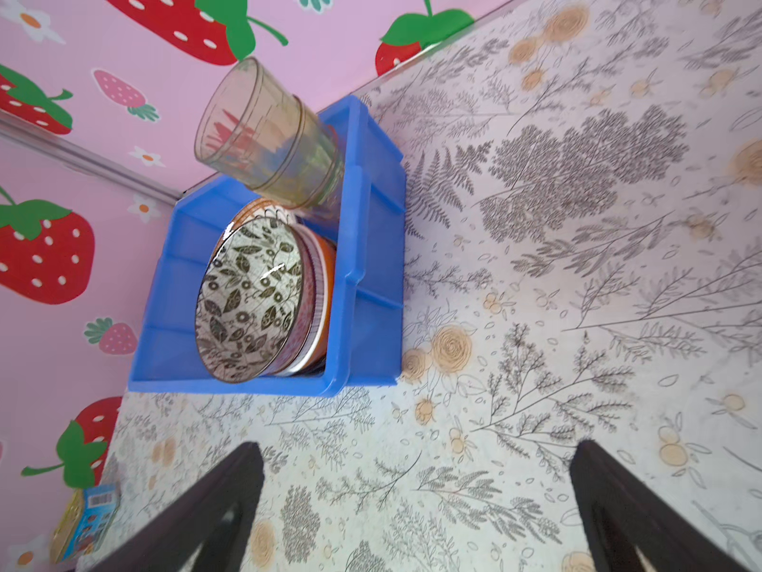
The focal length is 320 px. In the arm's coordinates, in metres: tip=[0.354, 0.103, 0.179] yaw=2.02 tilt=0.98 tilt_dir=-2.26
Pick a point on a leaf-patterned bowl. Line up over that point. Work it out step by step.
Leaf-patterned bowl: at (250, 297)
Spot straight below the gripper: (539, 436)
Error right in the image ≈ -0.214 m
Error up in the image ≈ 0.106 m
Image right, in the arm's axes = (cos(yaw), sin(yaw)) = (cos(2.02), sin(2.02)) = (-0.434, 0.901)
Image up, in the arm's axes = (-sin(yaw), cos(yaw)) = (-0.901, -0.434)
Move = error right · image right + error up · image up = -0.214 · (-0.434, 0.901) + 0.106 · (-0.901, -0.434) = (-0.003, -0.239) m
Goal = tip + move = (0.354, 0.103) + (-0.003, -0.239) = (0.351, -0.136) m
Distance to move = √((-0.003)² + (-0.239)²) = 0.239 m
Lined up before moving (within 0.02 m)? 0.239 ≥ 0.02, so no
